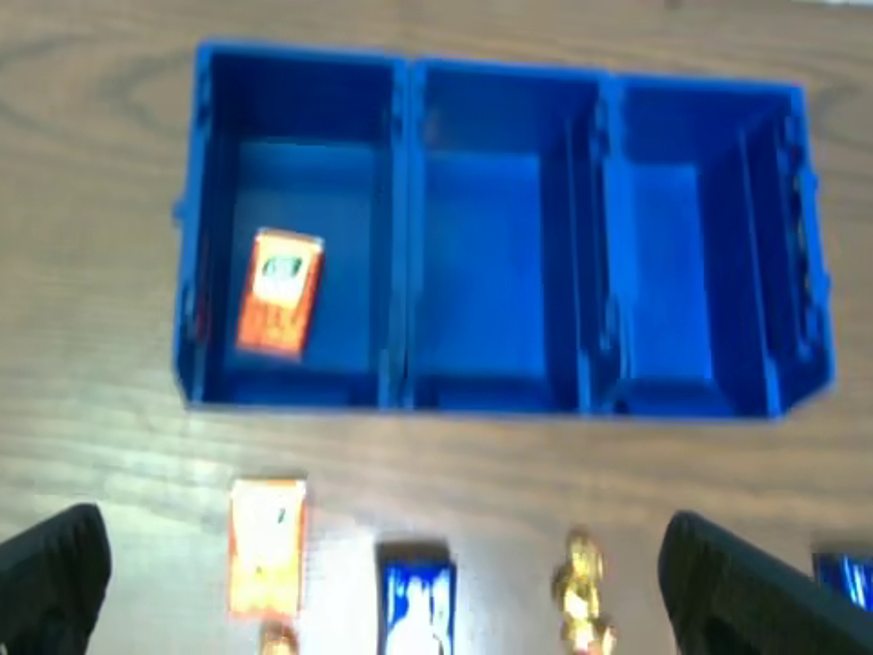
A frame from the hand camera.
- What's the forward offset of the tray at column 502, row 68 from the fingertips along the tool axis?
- Something like 9.3 in.
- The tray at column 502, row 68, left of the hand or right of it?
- Right!
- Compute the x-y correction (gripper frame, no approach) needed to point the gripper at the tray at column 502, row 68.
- Shift 1.8 in to the right and 2.4 in up.
